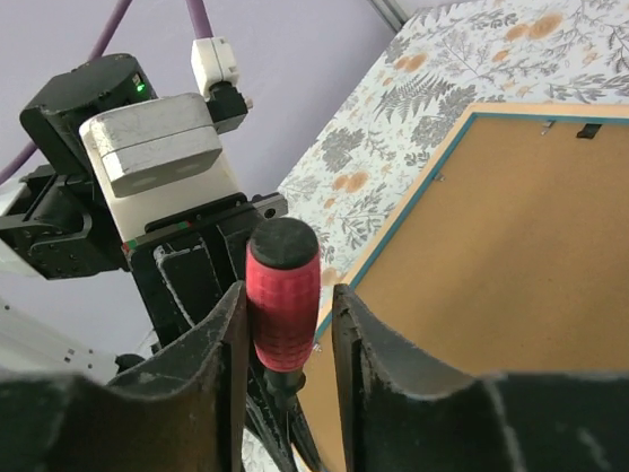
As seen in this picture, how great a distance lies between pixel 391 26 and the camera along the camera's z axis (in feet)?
2.940

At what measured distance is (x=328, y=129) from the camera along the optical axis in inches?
32.86

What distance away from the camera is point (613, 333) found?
1.012 ft

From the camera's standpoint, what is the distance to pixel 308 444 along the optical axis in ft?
0.672

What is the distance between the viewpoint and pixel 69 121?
211mm

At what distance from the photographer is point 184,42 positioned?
75.8 cm

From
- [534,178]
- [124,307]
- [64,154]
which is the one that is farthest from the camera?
[124,307]

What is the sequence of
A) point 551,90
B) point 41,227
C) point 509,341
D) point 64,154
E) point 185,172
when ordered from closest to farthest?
1. point 185,172
2. point 64,154
3. point 41,227
4. point 509,341
5. point 551,90

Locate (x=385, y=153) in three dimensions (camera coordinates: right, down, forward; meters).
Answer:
(0.104, -0.121, 0.653)

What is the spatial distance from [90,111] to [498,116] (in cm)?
44.0

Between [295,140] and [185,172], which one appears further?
[295,140]

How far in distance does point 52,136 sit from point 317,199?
0.509 metres

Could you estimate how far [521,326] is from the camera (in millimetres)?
357

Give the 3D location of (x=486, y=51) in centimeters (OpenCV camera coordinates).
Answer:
(23.4, -25.1, 61.0)

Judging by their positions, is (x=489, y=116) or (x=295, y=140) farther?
(x=295, y=140)

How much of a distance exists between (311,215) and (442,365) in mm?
628

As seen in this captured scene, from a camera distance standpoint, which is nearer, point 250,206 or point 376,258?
point 250,206

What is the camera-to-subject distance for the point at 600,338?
1.026 ft

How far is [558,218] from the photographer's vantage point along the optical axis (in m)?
0.386

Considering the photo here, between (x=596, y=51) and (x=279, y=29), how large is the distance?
0.532m

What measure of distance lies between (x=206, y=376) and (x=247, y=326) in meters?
0.028

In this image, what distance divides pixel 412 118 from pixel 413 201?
0.595 feet

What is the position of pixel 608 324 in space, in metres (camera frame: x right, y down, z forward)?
(0.206, 0.062, 0.314)
